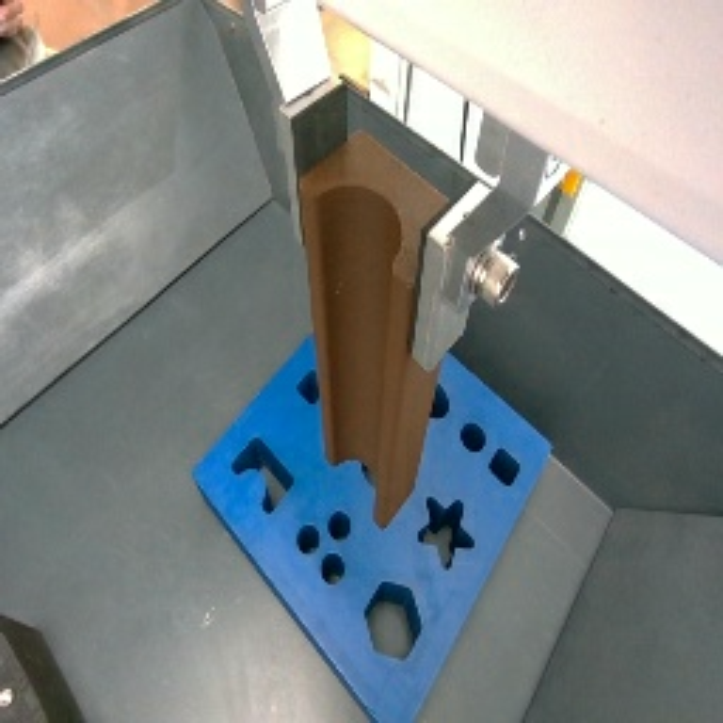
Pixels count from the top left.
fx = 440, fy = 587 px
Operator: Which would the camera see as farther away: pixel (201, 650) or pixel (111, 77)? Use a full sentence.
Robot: Of pixel (201, 650) and pixel (111, 77), the one with the larger depth is pixel (111, 77).
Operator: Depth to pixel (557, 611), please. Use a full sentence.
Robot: Pixel (557, 611) has a depth from the camera of 0.38 m.
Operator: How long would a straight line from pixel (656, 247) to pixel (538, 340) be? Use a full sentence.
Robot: The distance of pixel (656, 247) from pixel (538, 340) is about 0.13 m.
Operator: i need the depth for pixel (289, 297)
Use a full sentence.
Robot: Seen from the camera, pixel (289, 297) lies at a depth of 0.53 m.
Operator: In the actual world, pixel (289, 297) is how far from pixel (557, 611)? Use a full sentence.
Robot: The straight-line distance between pixel (289, 297) and pixel (557, 611) is 0.37 m.
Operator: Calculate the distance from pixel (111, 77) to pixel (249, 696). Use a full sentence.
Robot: As the crow flies, pixel (111, 77) to pixel (249, 696) is 0.50 m.
